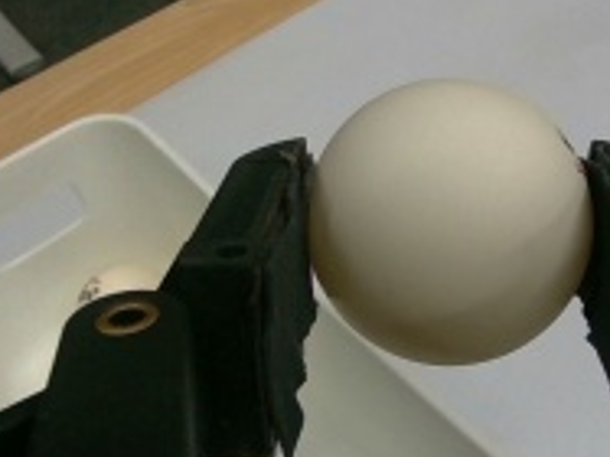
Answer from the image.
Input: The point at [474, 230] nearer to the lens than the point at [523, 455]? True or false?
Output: True
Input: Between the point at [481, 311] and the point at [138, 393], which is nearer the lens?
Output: point at [138, 393]
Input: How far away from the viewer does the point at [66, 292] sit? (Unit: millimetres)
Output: 305
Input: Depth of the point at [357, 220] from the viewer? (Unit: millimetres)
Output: 94
